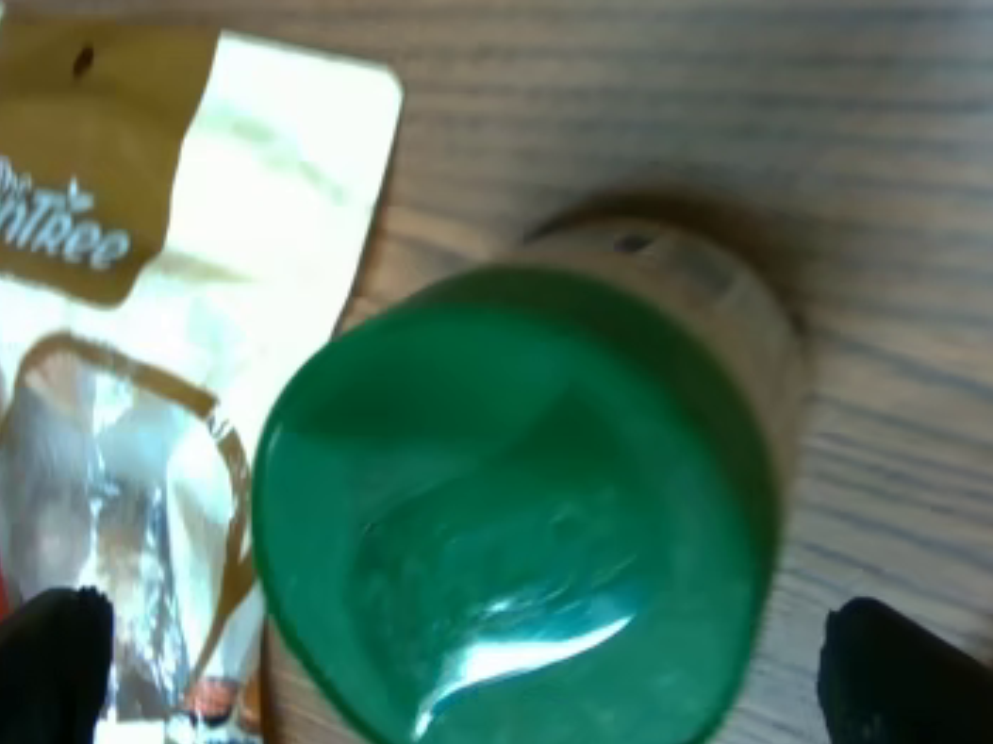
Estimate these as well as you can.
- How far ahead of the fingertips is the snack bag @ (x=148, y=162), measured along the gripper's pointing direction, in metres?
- Around 0.12 m
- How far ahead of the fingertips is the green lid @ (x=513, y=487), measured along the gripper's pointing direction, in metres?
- Around 0.01 m
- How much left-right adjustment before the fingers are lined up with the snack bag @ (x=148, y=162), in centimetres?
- Left 7 cm
